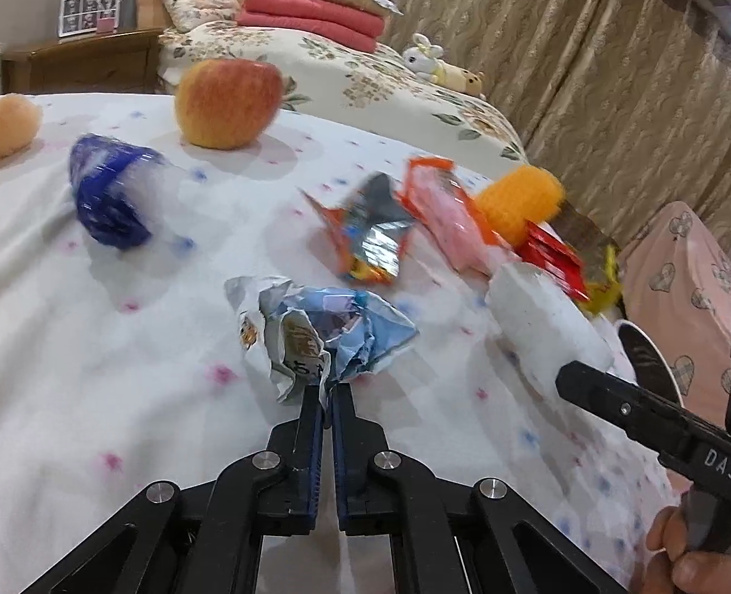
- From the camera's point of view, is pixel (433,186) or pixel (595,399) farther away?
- pixel (433,186)
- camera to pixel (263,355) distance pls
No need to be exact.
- about 0.10 m
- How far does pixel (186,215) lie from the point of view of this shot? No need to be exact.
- about 0.17 m
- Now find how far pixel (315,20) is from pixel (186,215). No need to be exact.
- about 1.26 m
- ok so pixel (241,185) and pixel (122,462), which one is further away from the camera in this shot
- pixel (241,185)
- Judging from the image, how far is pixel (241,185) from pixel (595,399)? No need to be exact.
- about 0.24 m
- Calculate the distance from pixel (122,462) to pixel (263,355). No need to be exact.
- about 0.06 m
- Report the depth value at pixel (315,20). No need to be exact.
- about 0.96 m
